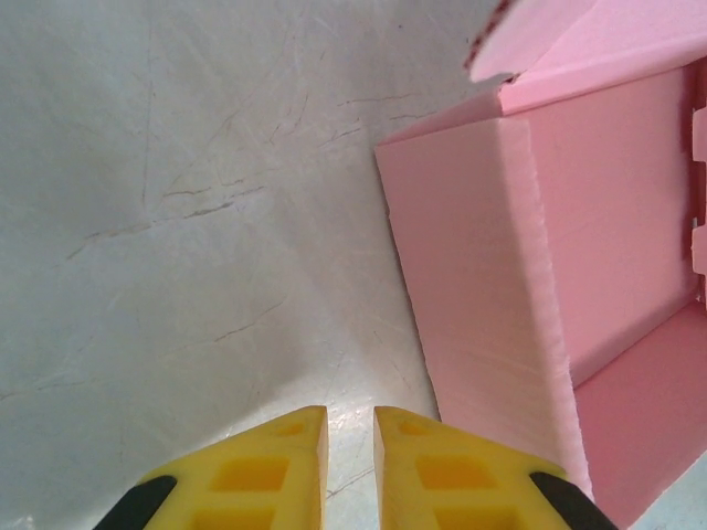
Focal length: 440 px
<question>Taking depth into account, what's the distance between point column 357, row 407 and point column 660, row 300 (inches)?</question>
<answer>5.7 inches</answer>
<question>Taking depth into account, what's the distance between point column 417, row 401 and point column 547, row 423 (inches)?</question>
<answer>1.8 inches</answer>
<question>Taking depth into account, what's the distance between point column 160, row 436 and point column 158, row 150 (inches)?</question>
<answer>2.3 inches</answer>
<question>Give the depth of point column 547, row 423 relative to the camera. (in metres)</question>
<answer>0.083 metres</answer>
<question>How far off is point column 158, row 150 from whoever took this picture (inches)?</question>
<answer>3.3 inches</answer>
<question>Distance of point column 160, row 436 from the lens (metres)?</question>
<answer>0.091 metres</answer>
